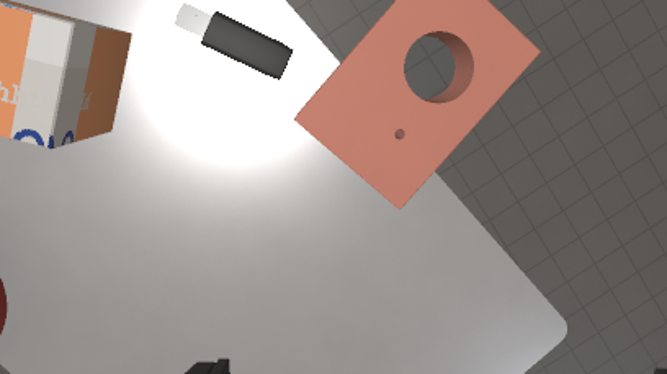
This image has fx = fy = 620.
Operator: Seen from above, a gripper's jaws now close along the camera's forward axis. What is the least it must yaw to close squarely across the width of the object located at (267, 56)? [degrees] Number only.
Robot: 25
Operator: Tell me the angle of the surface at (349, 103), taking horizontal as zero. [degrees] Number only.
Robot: 0
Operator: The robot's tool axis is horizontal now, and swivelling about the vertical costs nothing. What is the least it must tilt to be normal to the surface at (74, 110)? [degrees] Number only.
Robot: 0
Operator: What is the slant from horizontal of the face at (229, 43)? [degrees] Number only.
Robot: 1
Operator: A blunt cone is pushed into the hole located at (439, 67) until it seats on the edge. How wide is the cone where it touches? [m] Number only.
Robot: 0.03
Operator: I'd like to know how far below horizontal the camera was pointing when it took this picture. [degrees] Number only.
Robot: 79
